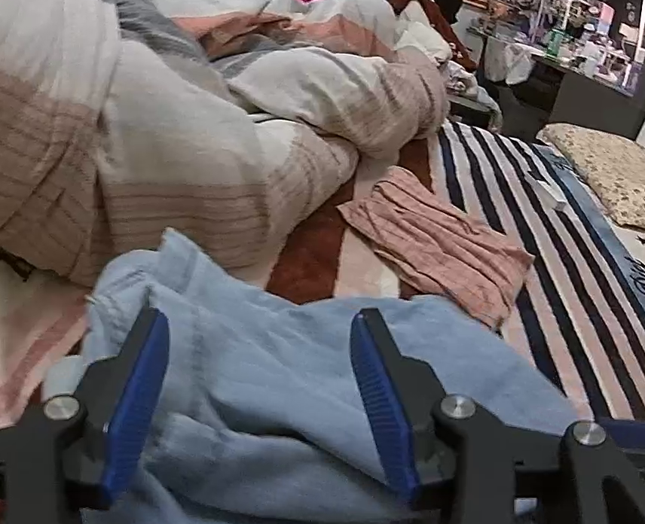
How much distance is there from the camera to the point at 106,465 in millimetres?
67

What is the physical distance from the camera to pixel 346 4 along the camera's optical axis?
30.43 inches

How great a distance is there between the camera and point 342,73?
26.87 inches

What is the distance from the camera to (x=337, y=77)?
2.210 feet

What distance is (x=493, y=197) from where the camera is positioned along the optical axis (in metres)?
0.935

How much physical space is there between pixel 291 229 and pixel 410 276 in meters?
0.162

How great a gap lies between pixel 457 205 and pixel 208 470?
793mm

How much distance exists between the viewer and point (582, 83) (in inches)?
55.27

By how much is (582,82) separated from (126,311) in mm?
1738

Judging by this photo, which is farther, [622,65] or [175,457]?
[622,65]

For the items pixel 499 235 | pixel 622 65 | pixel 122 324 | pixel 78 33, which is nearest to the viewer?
pixel 122 324

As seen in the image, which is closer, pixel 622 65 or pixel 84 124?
pixel 84 124

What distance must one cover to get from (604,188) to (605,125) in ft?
1.989

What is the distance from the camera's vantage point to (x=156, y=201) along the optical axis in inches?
15.17

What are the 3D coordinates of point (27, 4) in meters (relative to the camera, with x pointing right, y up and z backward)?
(-0.224, 0.194, -0.260)

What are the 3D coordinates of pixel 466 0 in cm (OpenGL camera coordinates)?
(103.0, 169.8, -263.0)

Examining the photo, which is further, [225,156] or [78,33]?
[225,156]

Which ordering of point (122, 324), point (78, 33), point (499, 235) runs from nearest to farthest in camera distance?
point (122, 324)
point (78, 33)
point (499, 235)

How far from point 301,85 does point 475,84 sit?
5.333 ft

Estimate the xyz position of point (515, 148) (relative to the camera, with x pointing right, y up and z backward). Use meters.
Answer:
(0.604, 0.327, -1.306)

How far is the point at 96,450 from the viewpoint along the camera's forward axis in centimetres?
6.9

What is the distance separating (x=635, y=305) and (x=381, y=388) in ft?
2.646

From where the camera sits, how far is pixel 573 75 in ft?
4.581
